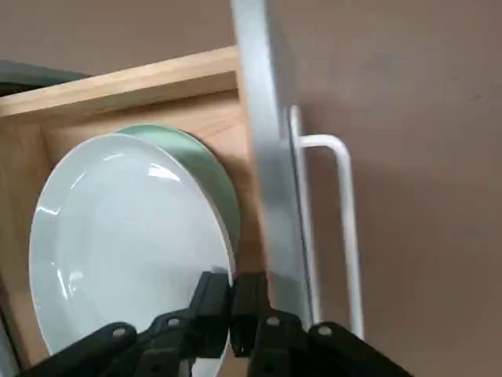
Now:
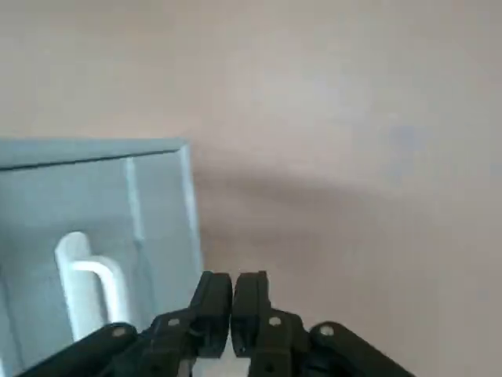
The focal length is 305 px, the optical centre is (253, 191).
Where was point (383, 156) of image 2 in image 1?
[359, 89]
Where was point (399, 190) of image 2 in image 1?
[378, 124]
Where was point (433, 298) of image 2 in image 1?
[419, 237]
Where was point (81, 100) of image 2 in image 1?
[74, 59]
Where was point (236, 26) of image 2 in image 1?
out of view
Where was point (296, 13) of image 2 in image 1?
out of view
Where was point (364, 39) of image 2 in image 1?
out of view
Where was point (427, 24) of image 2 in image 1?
out of view
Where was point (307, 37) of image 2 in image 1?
out of view
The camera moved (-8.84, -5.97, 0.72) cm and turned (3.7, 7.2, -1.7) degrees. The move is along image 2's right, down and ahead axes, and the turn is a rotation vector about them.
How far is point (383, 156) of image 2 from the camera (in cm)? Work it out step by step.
Same point in image 1: (359, 89)
Lens distortion: small
Without the rotation = (359, 89) rotated by (-3.7, -7.2, 1.7) degrees = (319, 116)
Disparity in x = 319 - 383 = -64 px
Pixels from centre = 319 - 253 = 66 px
Depth = (focal length · move right - pixels from centre · move ahead) / disparity = (305 · (-8.84) - 66 · 0.72) / (-64) = (-2696.2 - 47.52) / (-64) = -2743.72 / (-64) = 42.9 cm
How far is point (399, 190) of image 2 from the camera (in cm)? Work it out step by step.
Same point in image 1: (378, 124)
Lens distortion: small
Without the rotation = (378, 124) rotated by (-3.7, -7.2, 1.7) degrees = (336, 150)
Disparity in x = 336 - 399 = -63 px
Pixels from centre = 336 - 253 = 83 px
Depth = (focal length · move right - pixels from centre · move ahead) / disparity = (305 · (-8.84) - 83 · 0.72) / (-63) = (-2696.2 - 59.76) / (-63) = -2755.96 / (-63) = 43.7 cm
